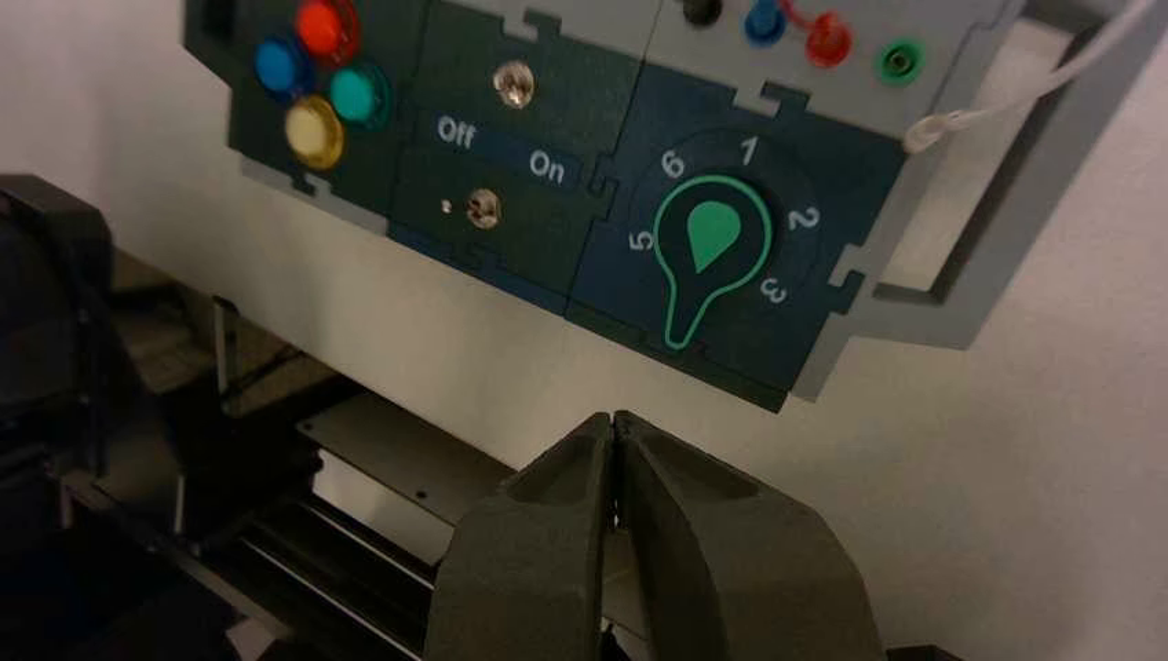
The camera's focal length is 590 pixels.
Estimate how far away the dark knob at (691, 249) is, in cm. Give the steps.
True span ≈ 3.8 cm
Endpoints: (656, 215), (734, 289)
Span in the image = √((734 − 656)² + (289 − 215)²) = 108 px
Distance from the camera = focal length × true span ÷ span in the image = 590 × 3.8 ÷ 108 = 20.8 cm
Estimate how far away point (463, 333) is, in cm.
38.6
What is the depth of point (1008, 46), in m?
0.199
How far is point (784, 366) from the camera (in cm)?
22.8
